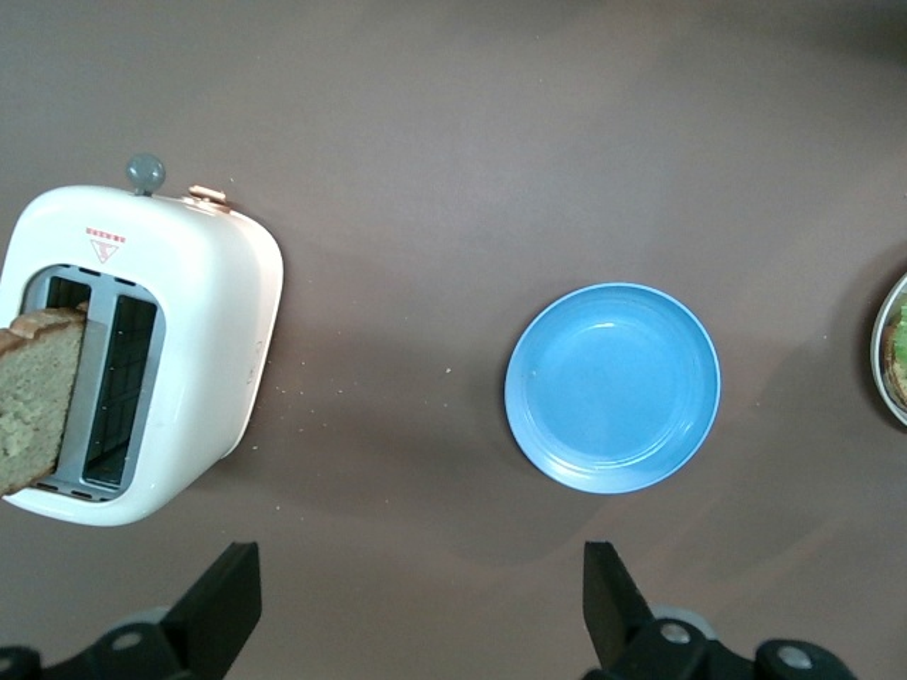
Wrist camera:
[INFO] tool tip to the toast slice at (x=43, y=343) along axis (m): 0.155
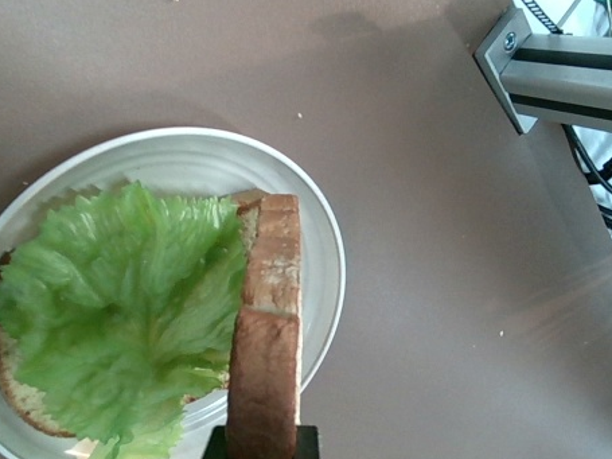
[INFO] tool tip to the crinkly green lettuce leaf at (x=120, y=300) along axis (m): 0.061
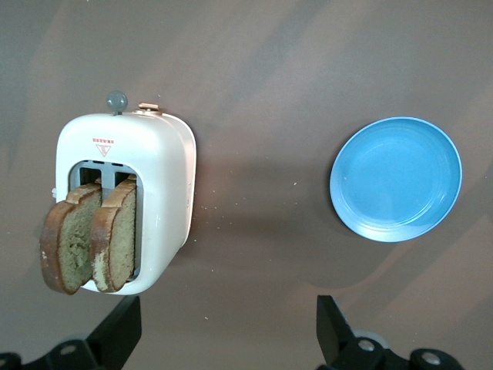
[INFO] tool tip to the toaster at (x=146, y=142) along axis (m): 0.175
